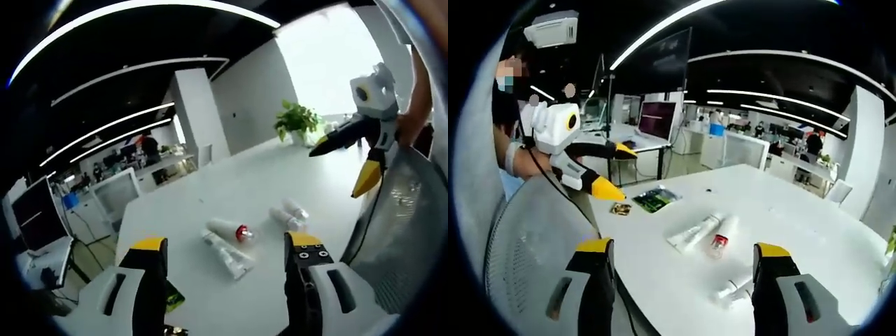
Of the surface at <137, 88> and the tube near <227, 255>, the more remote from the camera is the surface at <137, 88>.
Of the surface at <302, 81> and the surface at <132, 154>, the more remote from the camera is the surface at <132, 154>.
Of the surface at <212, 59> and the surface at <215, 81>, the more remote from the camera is the surface at <215, 81>.
